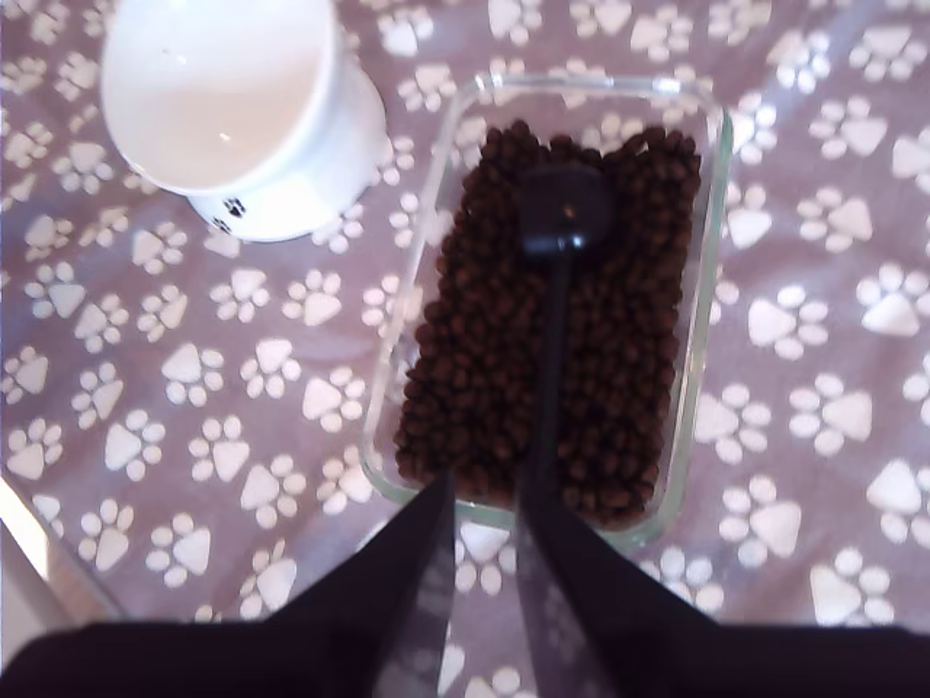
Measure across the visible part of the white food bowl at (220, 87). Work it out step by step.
True size ≈ 13.6 cm
Edge pixels: (106, 121), (384, 121)
Apparent size = 384 - 106 = 278 px
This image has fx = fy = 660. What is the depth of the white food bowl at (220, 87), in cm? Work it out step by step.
Depth = focal length × true size / apparent size = 660 × 13.6 / 278 = 32.3 cm
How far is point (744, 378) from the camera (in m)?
0.28
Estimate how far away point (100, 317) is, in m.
0.36
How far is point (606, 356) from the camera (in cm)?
25.9
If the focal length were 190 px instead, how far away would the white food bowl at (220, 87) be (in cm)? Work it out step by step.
Depth = focal length × true size / apparent size = 190 × 13.6 / 278 = 9.3 cm
